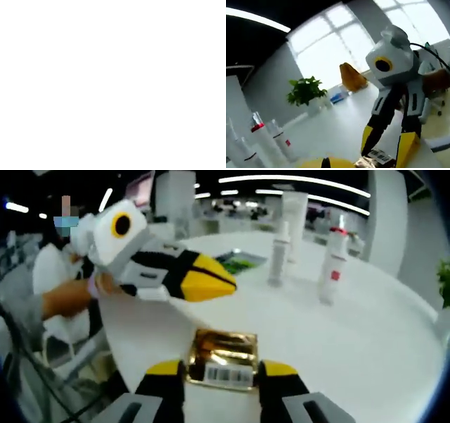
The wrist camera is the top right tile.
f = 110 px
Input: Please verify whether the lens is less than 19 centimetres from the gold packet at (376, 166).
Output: yes
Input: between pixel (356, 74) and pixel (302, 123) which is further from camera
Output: pixel (356, 74)
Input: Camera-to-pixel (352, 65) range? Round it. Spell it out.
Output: two hundred thirty-seven centimetres
